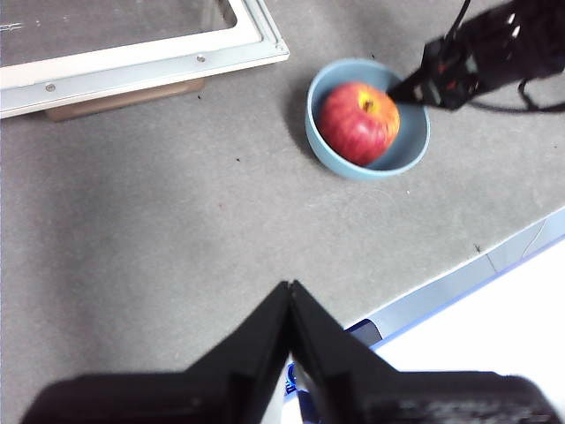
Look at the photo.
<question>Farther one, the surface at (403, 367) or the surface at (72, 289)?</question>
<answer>the surface at (403, 367)</answer>
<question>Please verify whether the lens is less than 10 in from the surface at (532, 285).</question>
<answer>no</answer>
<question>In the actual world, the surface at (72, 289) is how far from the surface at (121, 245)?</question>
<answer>1.9 in</answer>
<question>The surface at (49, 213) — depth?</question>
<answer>12.5 in</answer>
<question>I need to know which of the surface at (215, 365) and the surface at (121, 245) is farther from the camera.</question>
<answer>the surface at (121, 245)</answer>
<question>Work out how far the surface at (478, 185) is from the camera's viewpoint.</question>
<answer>18.0 in</answer>
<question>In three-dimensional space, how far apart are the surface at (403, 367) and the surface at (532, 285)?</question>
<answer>7.4 in</answer>
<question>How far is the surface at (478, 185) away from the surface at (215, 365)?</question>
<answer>17.5 in</answer>
